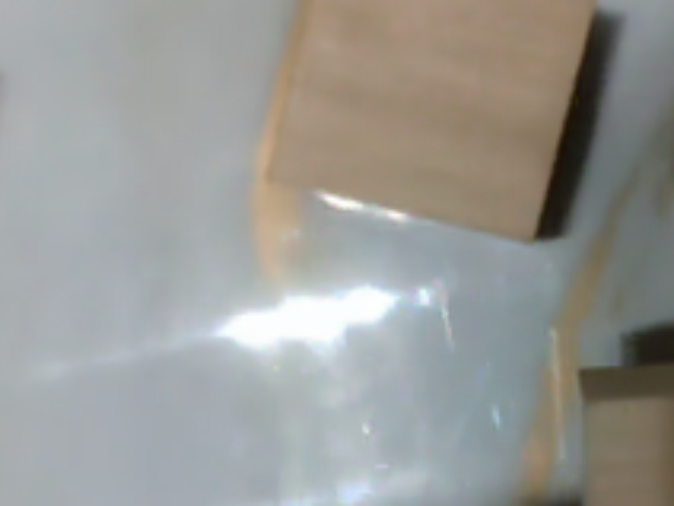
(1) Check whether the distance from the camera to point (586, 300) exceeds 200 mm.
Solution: Yes.
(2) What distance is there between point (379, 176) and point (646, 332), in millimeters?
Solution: 78 mm.
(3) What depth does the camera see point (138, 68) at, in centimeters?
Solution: 32.0 cm.
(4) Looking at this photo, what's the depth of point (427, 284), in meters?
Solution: 0.313 m.
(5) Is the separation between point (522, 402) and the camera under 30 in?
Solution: Yes.
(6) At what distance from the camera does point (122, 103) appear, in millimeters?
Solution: 321 mm.
